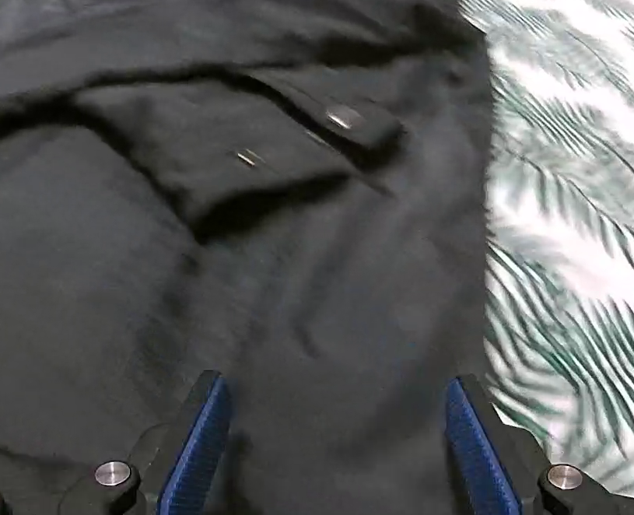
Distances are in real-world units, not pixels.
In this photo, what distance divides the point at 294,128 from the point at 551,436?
0.183 m

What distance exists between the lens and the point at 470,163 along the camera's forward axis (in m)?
0.219

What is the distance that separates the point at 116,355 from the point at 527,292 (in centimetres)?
16.9

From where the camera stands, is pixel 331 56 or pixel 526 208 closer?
pixel 526 208

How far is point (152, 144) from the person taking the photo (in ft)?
0.687

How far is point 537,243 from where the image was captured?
8.74 inches

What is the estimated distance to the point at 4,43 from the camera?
0.268m

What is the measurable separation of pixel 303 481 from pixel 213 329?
0.060 meters

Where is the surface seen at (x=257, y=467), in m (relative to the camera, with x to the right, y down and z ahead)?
(-0.017, 0.060, 0.129)

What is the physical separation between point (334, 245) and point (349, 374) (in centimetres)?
5.9

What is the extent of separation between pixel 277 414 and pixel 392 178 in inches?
5.06

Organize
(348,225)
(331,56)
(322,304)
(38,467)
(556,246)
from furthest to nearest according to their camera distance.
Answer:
(331,56)
(556,246)
(348,225)
(322,304)
(38,467)

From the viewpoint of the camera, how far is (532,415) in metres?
0.159

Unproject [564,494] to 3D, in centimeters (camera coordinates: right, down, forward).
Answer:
(4.2, 4.1, 6.8)

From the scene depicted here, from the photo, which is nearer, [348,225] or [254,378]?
[254,378]

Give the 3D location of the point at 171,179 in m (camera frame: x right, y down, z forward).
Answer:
(-0.062, -0.033, 0.196)

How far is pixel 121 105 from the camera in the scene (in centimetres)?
22.2

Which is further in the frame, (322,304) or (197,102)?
(197,102)

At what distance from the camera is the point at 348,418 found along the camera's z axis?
140mm

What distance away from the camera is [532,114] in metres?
0.309

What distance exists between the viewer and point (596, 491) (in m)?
0.066

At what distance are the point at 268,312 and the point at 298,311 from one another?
10 millimetres

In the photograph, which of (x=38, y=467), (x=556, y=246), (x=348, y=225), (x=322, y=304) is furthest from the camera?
(x=556, y=246)
